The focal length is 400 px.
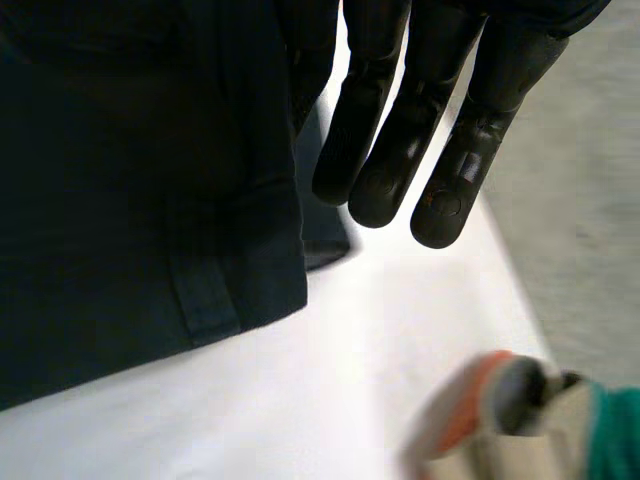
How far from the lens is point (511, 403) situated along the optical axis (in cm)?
30.1

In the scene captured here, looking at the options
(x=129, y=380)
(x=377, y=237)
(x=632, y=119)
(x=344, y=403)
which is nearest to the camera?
(x=129, y=380)

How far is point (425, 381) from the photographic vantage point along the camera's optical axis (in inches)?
12.91

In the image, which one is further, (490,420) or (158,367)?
(490,420)

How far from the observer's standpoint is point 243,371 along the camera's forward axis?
0.684 ft

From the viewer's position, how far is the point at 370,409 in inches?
10.61

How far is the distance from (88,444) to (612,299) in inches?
25.57

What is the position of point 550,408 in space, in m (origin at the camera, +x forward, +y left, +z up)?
(0.268, -0.161, -0.118)

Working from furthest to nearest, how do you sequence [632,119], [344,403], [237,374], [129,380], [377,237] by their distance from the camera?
[632,119]
[377,237]
[344,403]
[237,374]
[129,380]

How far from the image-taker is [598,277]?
1.832ft

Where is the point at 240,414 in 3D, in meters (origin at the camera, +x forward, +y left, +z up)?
(0.199, 0.039, -0.090)

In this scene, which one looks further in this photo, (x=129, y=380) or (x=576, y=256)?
(x=576, y=256)

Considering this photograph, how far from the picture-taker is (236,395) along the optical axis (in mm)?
201

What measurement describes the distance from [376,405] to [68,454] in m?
0.191

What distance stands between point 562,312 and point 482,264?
0.620 feet

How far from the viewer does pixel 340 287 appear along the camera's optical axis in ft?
0.946

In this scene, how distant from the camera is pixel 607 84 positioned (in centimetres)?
50.6

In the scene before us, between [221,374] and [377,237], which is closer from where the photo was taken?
[221,374]

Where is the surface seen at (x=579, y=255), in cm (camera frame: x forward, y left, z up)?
(56.7, -38.2, -2.7)

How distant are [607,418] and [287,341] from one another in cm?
25.8

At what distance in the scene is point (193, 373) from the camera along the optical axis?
189mm

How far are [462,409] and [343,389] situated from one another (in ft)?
0.465

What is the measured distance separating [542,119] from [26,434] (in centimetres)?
64.2
